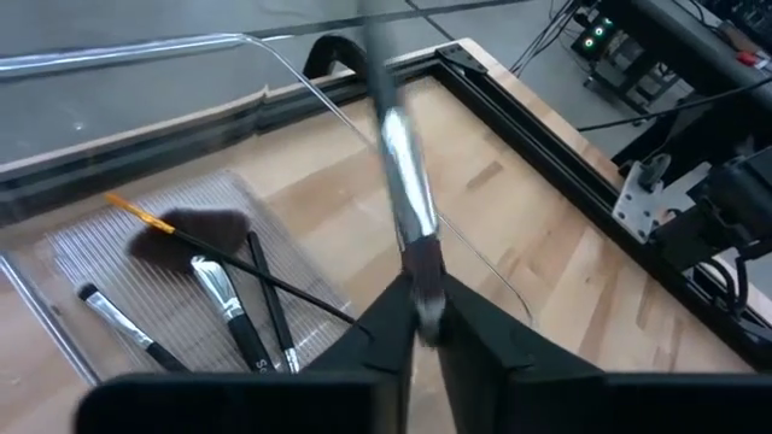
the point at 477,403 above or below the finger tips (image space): below
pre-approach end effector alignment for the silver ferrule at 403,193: left: 6 millimeters and up: 27 millimeters
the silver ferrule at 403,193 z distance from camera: 104 millimeters
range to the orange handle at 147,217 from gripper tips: 193 millimeters
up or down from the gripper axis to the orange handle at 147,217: down
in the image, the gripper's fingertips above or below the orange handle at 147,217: below
